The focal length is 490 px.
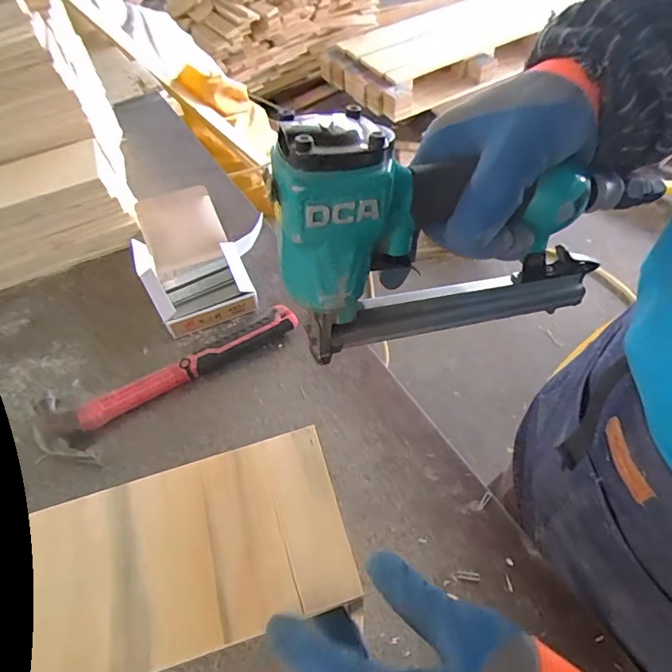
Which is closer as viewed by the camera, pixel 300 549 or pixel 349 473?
pixel 300 549

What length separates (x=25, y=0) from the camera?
76.4 cm

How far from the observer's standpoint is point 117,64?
129.2cm

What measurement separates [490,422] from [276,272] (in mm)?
905

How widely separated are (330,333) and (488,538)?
300mm

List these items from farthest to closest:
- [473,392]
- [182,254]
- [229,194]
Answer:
[473,392], [229,194], [182,254]

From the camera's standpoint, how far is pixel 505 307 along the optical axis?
356 mm

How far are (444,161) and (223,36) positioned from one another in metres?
2.394

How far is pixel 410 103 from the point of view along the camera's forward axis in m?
2.079

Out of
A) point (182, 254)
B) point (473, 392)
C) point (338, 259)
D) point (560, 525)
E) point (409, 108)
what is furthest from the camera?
point (409, 108)

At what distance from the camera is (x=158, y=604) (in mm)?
284

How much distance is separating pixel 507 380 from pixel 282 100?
67.85 inches

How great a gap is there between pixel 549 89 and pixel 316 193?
14.7 cm

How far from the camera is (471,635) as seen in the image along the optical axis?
24.7 cm

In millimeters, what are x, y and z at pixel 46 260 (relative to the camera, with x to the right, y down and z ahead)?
(-449, -116, 753)

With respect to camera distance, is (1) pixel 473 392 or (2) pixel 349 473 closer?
(2) pixel 349 473

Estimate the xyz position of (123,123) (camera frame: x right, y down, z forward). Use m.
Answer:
(-0.451, -0.451, 1.031)

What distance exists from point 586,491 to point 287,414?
0.315m

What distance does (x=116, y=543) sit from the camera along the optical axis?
1.011ft

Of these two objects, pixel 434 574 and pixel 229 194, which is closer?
pixel 434 574

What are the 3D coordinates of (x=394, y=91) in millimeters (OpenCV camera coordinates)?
(247, -1035, 2058)

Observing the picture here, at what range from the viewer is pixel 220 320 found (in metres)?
0.660

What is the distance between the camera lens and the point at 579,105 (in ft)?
0.857
